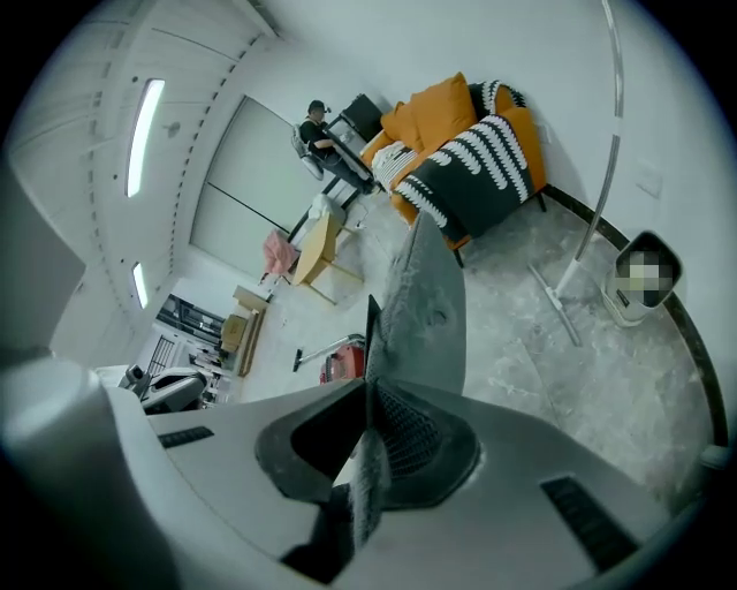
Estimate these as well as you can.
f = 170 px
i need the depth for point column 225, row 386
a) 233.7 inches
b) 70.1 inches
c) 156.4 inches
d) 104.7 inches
c
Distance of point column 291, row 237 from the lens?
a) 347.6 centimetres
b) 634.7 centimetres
a
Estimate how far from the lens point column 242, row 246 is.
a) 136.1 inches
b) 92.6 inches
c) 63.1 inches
a
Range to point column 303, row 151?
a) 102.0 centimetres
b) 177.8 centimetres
b
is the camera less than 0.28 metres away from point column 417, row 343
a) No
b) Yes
b
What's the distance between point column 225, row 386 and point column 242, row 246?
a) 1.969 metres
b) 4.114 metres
b
